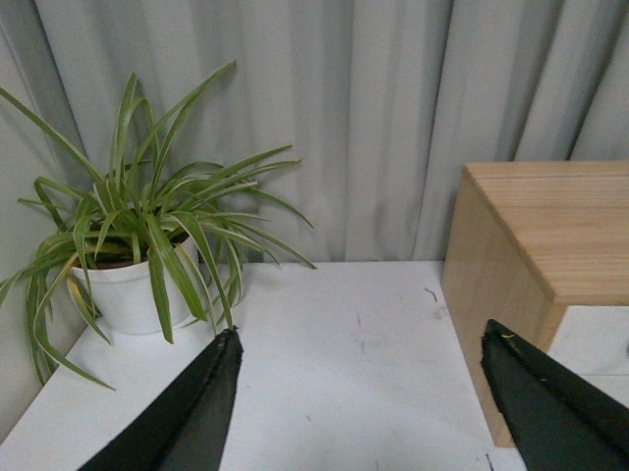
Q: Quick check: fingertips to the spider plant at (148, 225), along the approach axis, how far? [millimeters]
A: ~328 millimeters.
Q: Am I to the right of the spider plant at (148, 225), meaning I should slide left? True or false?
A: True.
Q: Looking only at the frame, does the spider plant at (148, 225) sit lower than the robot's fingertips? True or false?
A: False.
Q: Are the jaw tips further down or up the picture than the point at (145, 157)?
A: Down.
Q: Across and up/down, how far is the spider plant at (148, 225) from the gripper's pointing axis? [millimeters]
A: 203 millimeters left, 144 millimeters down.
